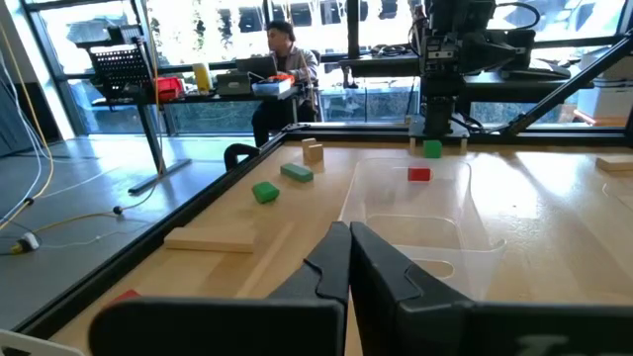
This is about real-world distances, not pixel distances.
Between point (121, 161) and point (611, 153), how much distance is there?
13.612 feet

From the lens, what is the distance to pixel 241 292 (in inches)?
13.10

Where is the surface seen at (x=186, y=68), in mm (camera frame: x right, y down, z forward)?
(-1225, -1043, 2943)

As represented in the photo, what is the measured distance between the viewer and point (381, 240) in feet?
0.29

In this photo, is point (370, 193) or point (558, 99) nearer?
point (370, 193)

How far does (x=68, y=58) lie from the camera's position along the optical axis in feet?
13.74

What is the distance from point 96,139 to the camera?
4.67m

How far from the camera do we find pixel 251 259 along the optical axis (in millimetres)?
383

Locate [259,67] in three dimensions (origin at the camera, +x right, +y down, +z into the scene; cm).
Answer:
(-42.0, -80.5, 226.0)

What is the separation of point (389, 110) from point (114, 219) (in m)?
2.56

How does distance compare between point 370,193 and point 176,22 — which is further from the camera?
point 176,22

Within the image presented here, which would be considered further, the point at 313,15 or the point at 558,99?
the point at 313,15

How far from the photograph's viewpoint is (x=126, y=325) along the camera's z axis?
0.04 meters

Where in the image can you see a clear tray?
(415, 213)

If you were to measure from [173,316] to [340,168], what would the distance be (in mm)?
596

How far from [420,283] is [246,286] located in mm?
306

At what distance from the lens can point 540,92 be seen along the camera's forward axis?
3.015 feet

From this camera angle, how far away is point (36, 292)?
1660mm
